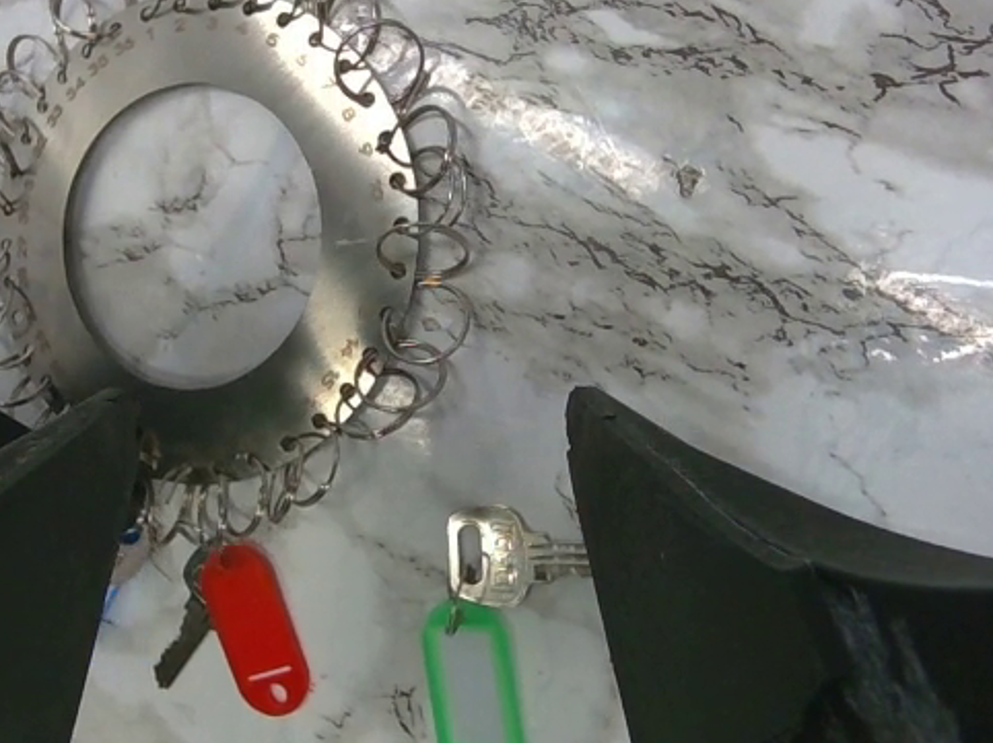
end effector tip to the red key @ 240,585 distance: 10 centimeters
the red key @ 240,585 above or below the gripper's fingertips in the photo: below
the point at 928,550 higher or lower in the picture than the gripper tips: lower
